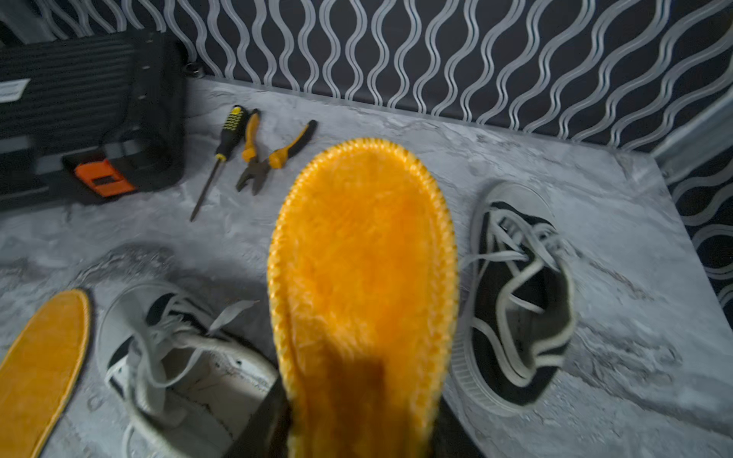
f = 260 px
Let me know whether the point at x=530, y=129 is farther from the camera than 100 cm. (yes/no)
no

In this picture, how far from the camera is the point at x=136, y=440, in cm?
about 22.9 cm

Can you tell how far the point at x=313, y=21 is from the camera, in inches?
about 16.0 in

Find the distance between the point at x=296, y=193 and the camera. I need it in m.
about 0.094 m

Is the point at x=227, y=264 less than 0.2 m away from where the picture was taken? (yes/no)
no

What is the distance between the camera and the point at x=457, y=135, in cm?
about 42.9 cm

